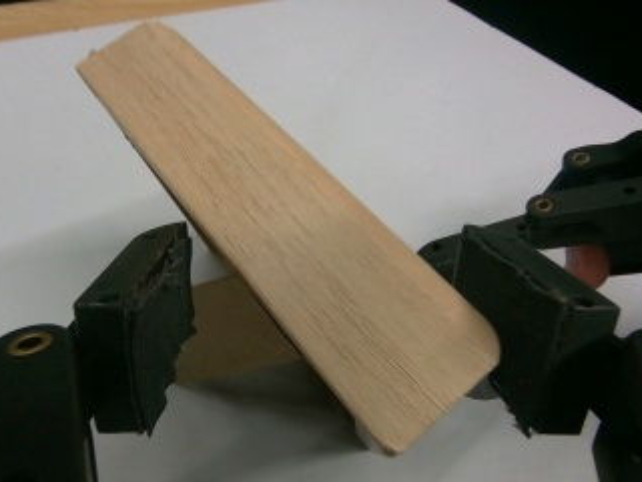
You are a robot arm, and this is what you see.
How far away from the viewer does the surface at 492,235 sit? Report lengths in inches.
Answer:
3.5
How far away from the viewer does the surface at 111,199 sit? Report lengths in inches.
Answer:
8.9
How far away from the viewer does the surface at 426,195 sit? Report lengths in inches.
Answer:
11.3
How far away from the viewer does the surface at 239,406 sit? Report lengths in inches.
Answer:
6.9
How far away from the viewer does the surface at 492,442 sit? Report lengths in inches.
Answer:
7.6
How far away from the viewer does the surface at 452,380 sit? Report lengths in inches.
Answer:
3.3
